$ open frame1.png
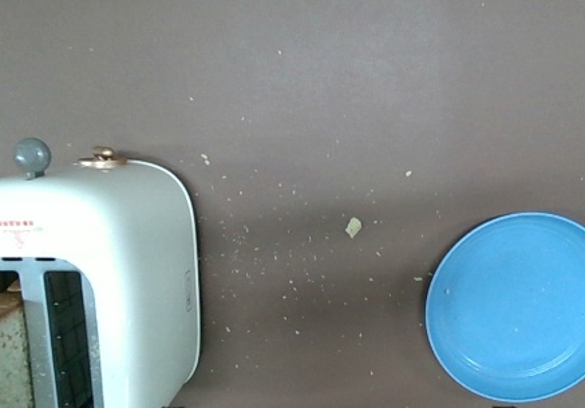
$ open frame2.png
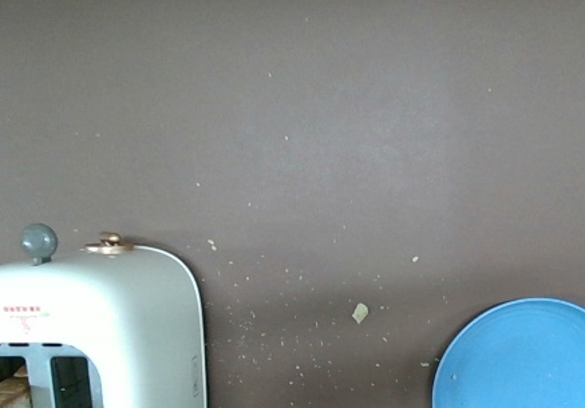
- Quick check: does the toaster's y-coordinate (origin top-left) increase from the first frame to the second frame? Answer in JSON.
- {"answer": "yes"}
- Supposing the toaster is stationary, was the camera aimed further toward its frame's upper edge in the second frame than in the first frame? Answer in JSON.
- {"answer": "yes"}
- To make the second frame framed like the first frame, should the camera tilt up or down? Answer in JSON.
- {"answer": "down"}
